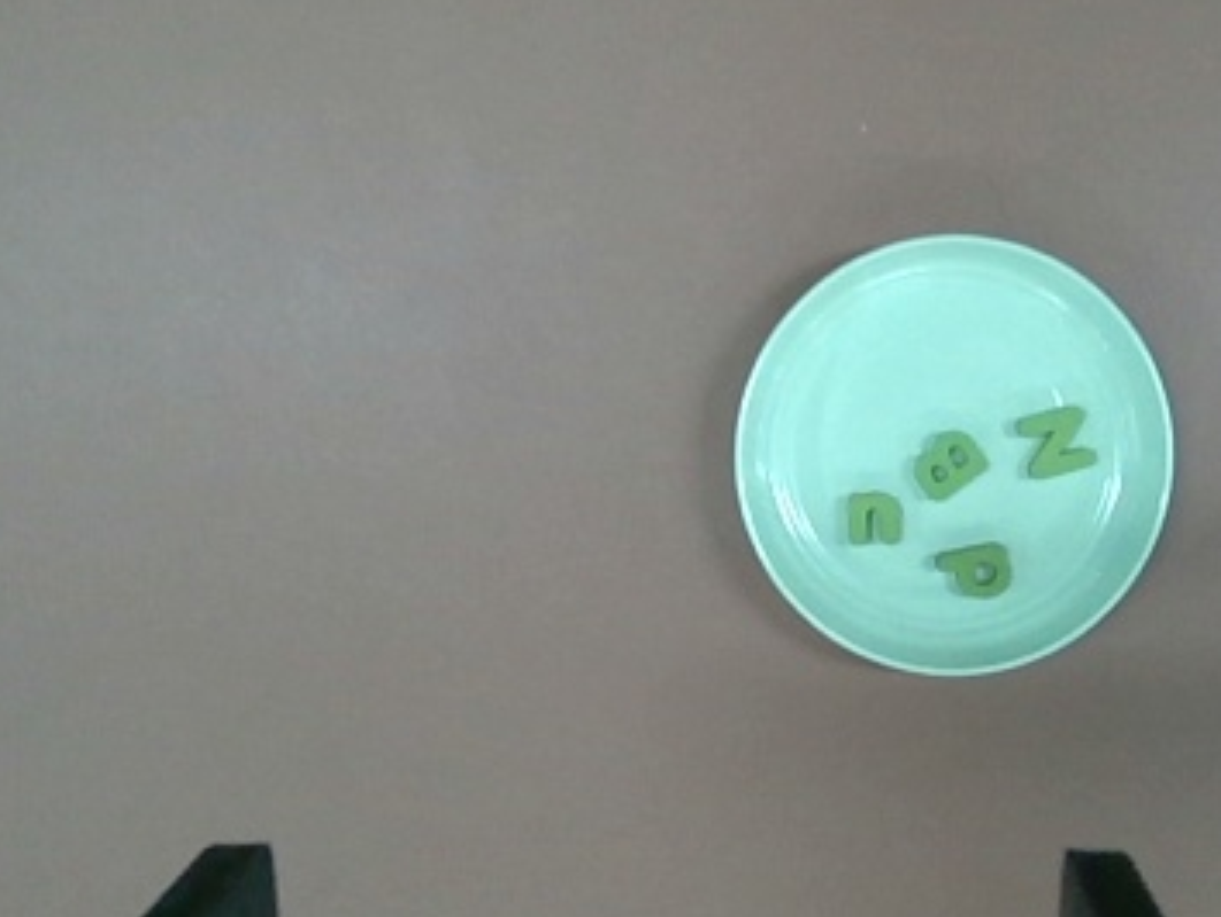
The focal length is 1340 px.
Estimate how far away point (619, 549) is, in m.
0.627
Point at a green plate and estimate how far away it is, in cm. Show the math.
Position in the image: (898, 356)
Endpoints: (955, 236), (955, 677)
Span in pixels = 677 − 236 = 441 px
True span ≈ 20.1 cm
Depth = focal length × true span ÷ span in pixels = 1340 × 20.1 ÷ 441 = 61.1 cm
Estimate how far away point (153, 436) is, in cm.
61.7
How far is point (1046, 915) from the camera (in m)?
0.639
